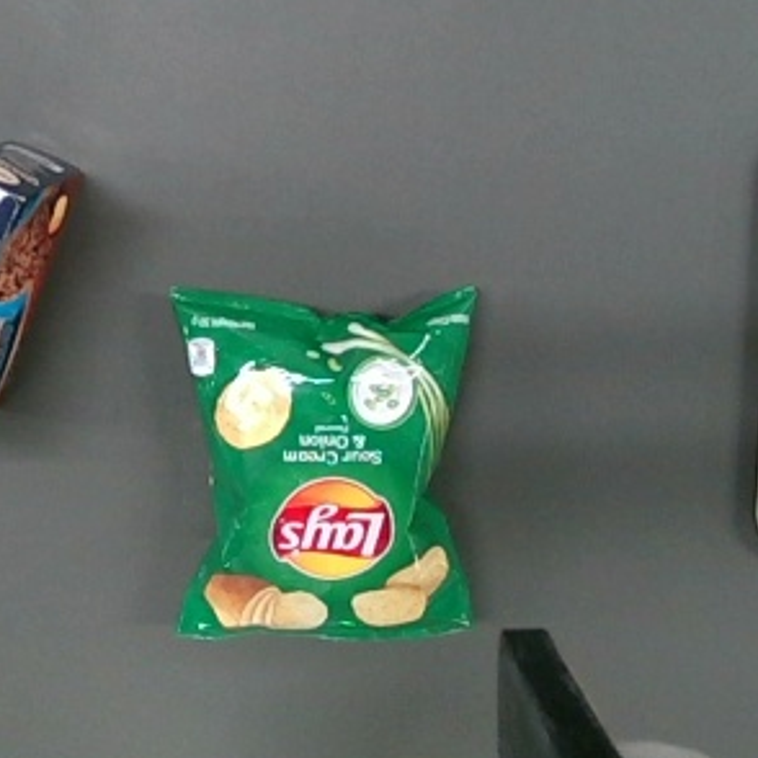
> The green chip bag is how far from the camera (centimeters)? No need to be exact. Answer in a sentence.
From the lens, the green chip bag is about 52 cm away.
